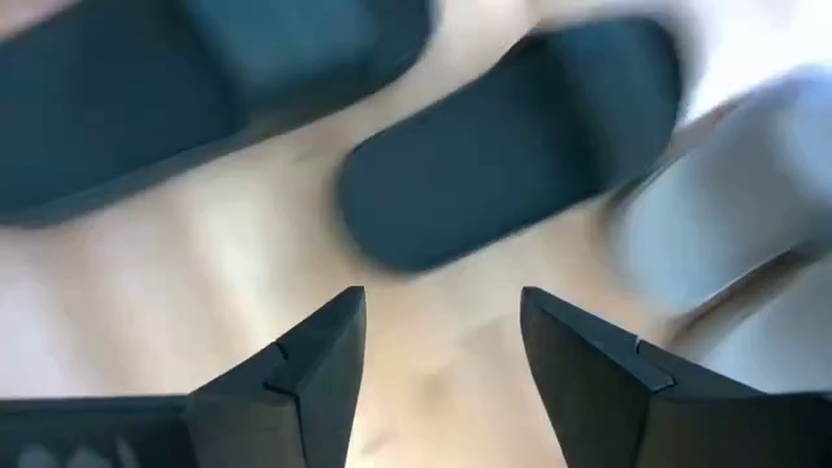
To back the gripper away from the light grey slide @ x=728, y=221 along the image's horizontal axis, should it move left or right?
left
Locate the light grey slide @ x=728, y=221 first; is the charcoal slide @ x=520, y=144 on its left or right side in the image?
left
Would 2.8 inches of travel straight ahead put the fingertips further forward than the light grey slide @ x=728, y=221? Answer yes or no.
no
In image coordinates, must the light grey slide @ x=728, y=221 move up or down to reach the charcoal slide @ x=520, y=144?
up
